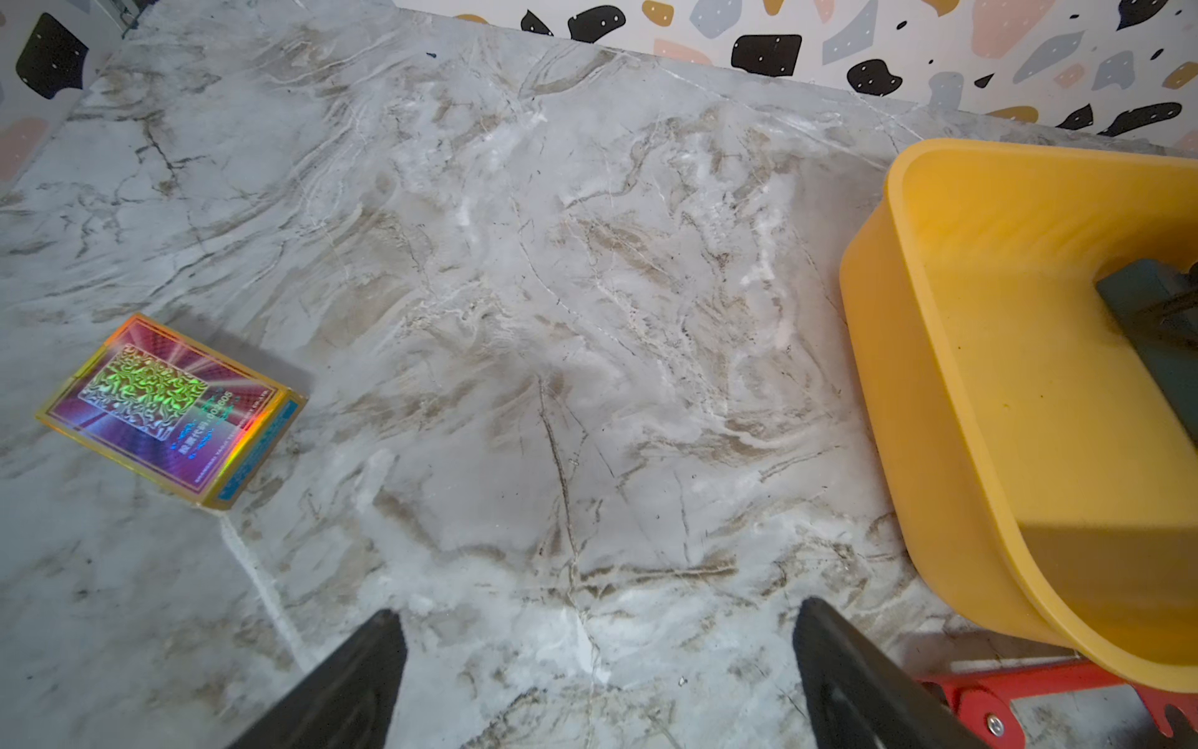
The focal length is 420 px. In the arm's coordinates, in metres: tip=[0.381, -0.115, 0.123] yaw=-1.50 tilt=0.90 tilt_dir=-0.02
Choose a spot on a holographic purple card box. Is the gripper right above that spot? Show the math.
Holographic purple card box: pixel (163, 410)
Where the gripper would land: (565, 609)
Offset right in the picture ≈ -0.190 m
Offset up in the picture ≈ 0.081 m
Picture right, in the arm's axes = (cos(yaw), sin(yaw)) = (cos(-1.50), sin(-1.50)) = (0.071, -0.997)
Picture up, in the arm's axes = (-sin(yaw), cos(yaw)) = (0.997, 0.071)
Move = offset right * picture right + offset up * picture up = -0.190 * (0.071, -0.997) + 0.081 * (0.997, 0.071) = (0.067, 0.195) m
New position = tip + move = (0.381, -0.115) + (0.067, 0.195) = (0.448, 0.080) m
Length of the move = sqrt(0.067^2 + 0.195^2) = 0.206 m
Lined up (within 0.02 m)? 0.206 >= 0.02, so no
